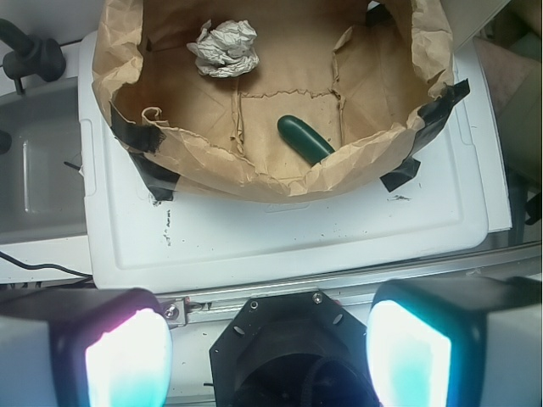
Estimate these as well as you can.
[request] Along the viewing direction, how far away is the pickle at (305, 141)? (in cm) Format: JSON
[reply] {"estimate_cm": 27.1}
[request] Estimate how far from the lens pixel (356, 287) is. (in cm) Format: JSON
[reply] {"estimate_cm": 27.3}
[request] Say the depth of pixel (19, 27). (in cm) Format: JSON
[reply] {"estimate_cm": 27.8}
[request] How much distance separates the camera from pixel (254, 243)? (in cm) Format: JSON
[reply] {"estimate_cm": 28.2}
